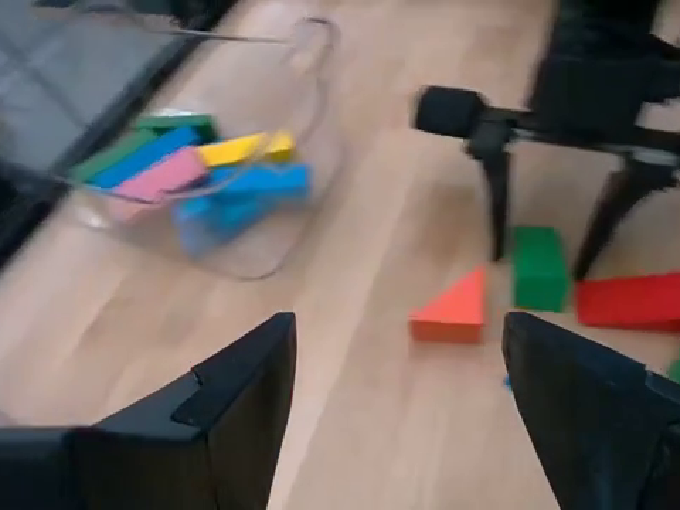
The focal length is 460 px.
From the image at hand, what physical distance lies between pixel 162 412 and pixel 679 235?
0.339 meters

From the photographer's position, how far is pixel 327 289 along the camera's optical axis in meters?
0.318

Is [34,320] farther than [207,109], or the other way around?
[207,109]

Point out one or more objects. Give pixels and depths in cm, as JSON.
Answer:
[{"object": "orange wedge", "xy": [456, 308], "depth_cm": 26.7}]

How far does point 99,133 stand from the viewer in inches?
17.59

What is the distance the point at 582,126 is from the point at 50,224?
16.60 inches

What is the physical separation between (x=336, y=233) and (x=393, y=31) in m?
0.264

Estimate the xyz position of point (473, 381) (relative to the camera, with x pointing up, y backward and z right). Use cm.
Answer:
(-7.4, -26.4, 7.8)

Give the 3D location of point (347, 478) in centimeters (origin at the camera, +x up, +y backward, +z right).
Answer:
(-12.1, -24.7, 0.4)

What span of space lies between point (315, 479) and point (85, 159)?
360 mm

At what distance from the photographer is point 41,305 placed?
0.357 meters

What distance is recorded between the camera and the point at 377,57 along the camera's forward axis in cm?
46.2

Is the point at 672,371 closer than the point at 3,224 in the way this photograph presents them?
Yes

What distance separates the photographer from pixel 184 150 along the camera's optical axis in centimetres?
35.3

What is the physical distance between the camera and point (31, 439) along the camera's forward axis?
0.036 m

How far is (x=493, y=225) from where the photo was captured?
0.976 ft

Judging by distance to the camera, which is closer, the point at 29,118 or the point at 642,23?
the point at 642,23

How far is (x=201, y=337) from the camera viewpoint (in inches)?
12.38
